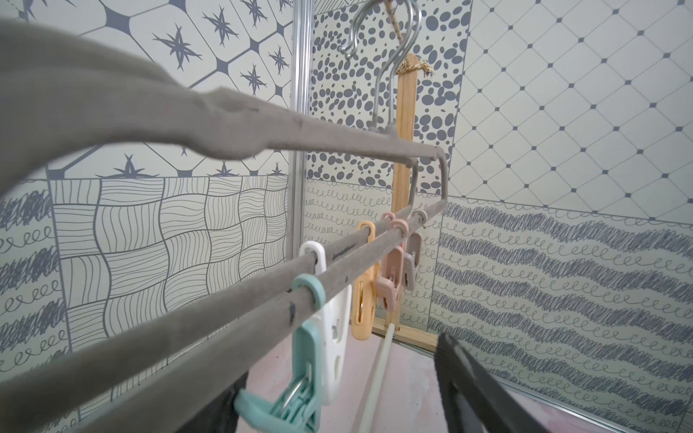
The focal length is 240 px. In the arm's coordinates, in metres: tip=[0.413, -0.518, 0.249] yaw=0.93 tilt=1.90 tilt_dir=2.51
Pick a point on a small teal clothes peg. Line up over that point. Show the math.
Small teal clothes peg: pixel (292, 415)
Spot straight below the gripper: (342, 347)
Offset right in the picture ~ -0.019 m
Offset up in the picture ~ -0.005 m
Picture right, in the arm's axes = (cos(yaw), sin(yaw)) = (cos(0.93), sin(0.93)) = (0.598, 0.802)
Picture up, in the arm's axes = (-sin(yaw), cos(yaw)) = (-0.802, 0.598)
Move = offset right * picture right + offset up * picture up = -0.019 * (0.598, 0.802) + (-0.005) * (-0.802, 0.598) = (-0.007, -0.018) m
Target = tip + move = (0.413, -0.518) + (-0.007, -0.018) = (0.406, -0.536) m
Length of the move = sqrt((-0.007)**2 + (-0.018)**2) = 0.019 m
Lined up to begin with (within 0.02 m)? 0.019 < 0.02, so yes
